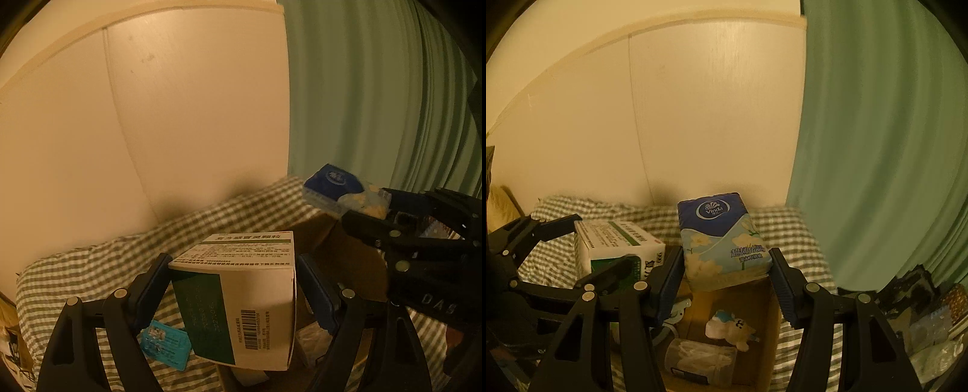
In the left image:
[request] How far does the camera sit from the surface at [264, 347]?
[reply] about 8.4 cm
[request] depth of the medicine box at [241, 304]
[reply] about 8.5 cm
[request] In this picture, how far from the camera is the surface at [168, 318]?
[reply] about 23.9 cm
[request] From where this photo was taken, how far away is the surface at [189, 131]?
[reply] about 28.3 cm
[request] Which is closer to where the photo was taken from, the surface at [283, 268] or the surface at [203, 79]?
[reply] the surface at [283, 268]
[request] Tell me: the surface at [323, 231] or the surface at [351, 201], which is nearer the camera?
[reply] the surface at [351, 201]
